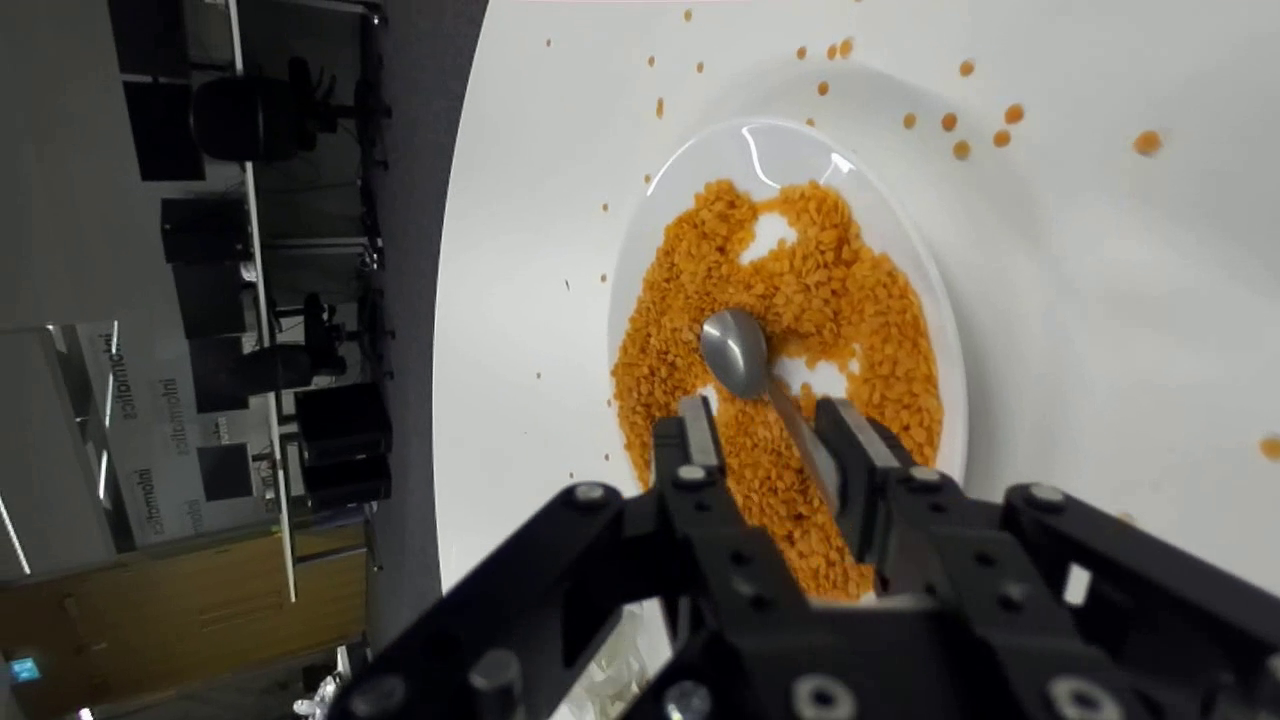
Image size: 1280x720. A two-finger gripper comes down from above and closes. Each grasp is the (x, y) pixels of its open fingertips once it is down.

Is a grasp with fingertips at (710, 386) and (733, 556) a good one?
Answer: No

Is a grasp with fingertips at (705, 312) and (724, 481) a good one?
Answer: No

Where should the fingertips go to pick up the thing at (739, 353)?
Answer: [[705, 370], [783, 333]]

